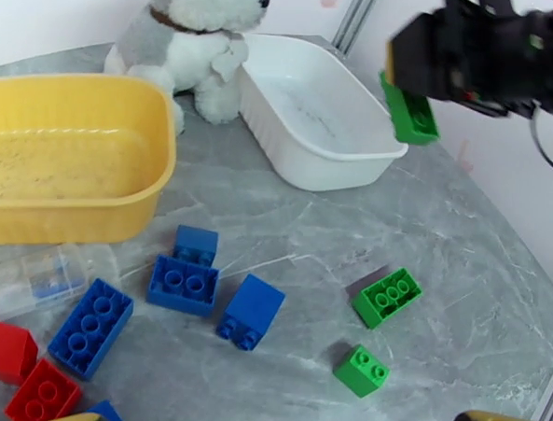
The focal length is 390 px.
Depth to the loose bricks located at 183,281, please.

285mm

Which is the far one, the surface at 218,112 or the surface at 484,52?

The surface at 218,112

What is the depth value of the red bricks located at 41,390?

188mm

